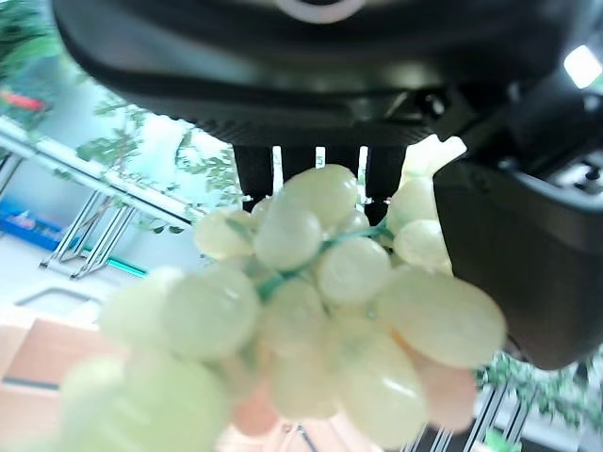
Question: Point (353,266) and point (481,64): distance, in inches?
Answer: The distance is about 2.4 in.

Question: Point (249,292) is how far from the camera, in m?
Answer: It's 0.086 m away.

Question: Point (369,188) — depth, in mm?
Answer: Looks like 128 mm.

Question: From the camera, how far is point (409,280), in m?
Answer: 0.095 m, roughly.

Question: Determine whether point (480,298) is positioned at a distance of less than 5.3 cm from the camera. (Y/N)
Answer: N

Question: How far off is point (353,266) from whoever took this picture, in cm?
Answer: The depth is 9.3 cm.

